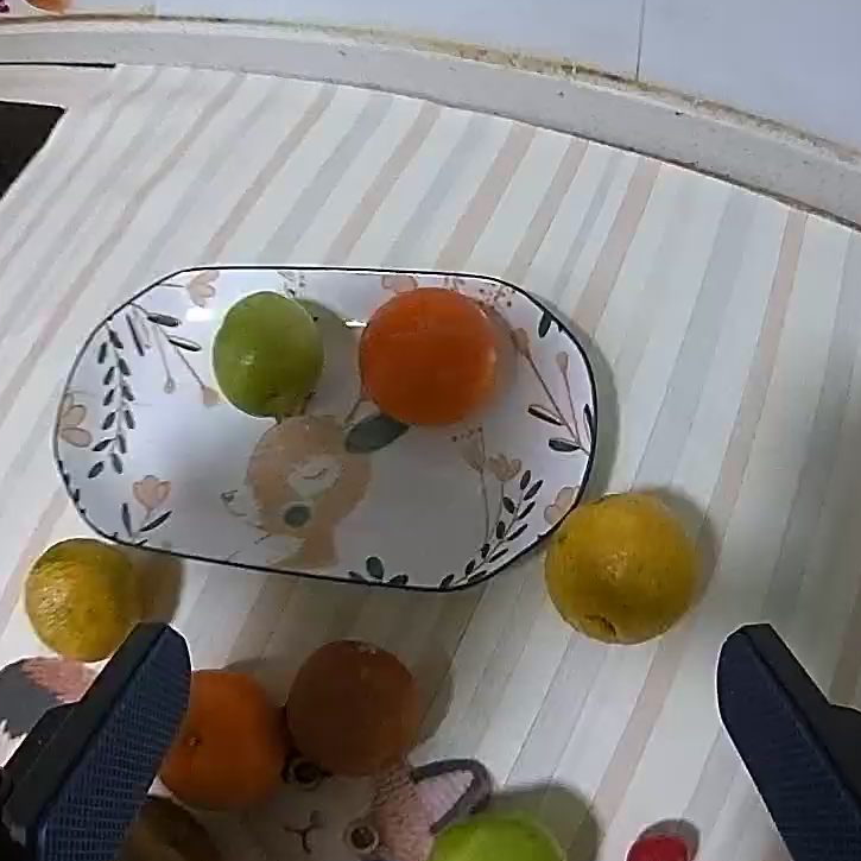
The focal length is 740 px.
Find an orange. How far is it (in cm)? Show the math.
Location: (428, 356)
Opposite edges: (410, 287), (442, 426)
Apparent size = sqrt((442 - 410)^2 + (426 - 287)^2) = 143 px
Actual size: about 6.5 cm
Distance from the camera = focal length * actual size / apparent size = 740 * 6.5 / 143 = 33.6 cm
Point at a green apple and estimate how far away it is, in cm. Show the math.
Location: (267, 353)
Opposite edges: (249, 415), (285, 296)
Apparent size = sqrt((285 - 249)^2 + (415 - 296)^2) = 124 px
Actual size: about 5.9 cm
Distance from the camera = focal length * actual size / apparent size = 740 * 5.9 / 124 = 35.2 cm
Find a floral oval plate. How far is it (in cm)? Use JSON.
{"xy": [172, 505], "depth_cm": 35.1}
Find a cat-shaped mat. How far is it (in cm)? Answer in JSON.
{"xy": [315, 837], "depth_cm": 29.0}
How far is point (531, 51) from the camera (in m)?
0.401
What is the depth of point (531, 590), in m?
0.327
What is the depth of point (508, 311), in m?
0.359
